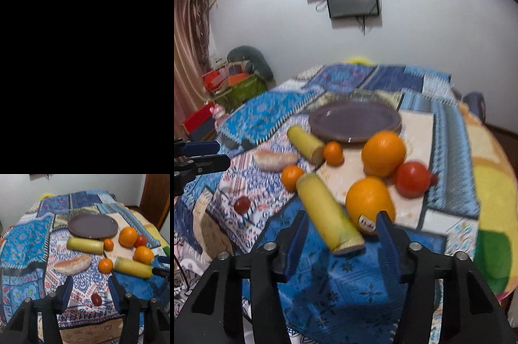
If I'm looking through this camera, how far away is the patterned cloth @ (23, 243)? Report lengths in millimetres. Roughly is fine. Digits only.
Answer:
264
From the point at (40, 243), how far is the point at (129, 196)? Report lengths in millimetres. Roughly is fine. Digits only.
Answer:
2112
Could you estimate how far the point at (129, 221) is from the camera? Report lengths in millimetres. Roughly is fine. Digits only.
Answer:
355
